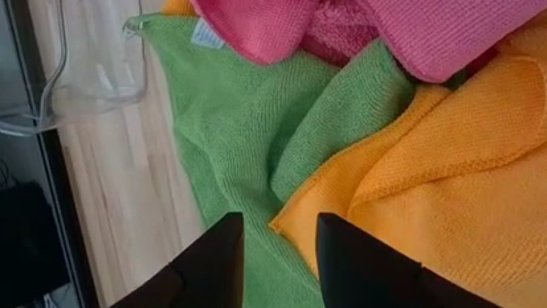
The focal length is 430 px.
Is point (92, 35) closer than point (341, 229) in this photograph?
No

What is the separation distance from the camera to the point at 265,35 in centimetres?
23.7

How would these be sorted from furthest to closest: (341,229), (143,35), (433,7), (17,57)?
(17,57) > (143,35) > (433,7) > (341,229)

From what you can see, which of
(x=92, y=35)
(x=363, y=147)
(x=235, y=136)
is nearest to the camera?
(x=363, y=147)

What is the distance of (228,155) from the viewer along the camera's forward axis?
0.904 ft

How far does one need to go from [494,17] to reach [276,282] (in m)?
0.234

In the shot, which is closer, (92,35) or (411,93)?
(411,93)

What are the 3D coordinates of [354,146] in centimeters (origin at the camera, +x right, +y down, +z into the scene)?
(4.5, -0.4, 24.3)

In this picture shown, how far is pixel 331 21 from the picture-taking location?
0.755 feet

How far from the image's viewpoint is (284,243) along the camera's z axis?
0.289 m

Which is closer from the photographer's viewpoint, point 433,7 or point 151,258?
point 433,7

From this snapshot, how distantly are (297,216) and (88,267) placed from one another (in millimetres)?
365

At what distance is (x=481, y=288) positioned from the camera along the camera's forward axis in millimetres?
197

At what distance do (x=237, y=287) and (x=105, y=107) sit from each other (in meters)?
0.381

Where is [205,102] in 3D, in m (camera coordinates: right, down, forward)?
(-0.050, -0.038, 0.316)

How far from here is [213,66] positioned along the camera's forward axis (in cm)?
30.0

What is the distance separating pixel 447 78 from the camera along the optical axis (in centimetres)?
22.0

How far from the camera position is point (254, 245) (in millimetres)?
331

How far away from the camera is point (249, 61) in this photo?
0.856 ft

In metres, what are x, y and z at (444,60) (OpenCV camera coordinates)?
(0.073, -0.040, 0.188)

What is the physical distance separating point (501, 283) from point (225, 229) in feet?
0.505

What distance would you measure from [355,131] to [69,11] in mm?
344

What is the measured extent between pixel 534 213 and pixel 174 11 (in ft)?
0.807
